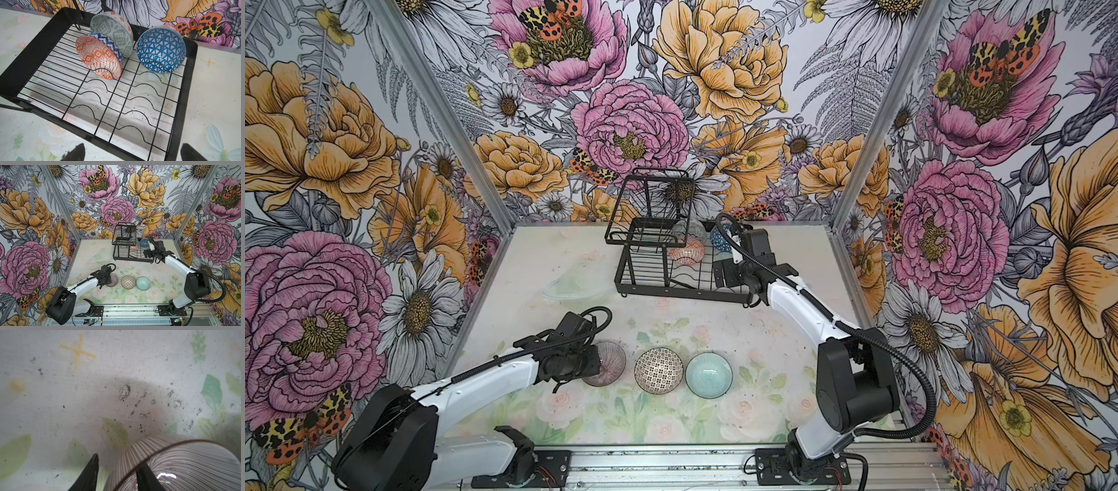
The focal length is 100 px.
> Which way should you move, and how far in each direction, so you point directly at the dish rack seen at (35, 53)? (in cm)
26.5 cm left, 5.9 cm up
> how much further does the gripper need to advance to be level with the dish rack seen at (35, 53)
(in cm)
22.8 cm
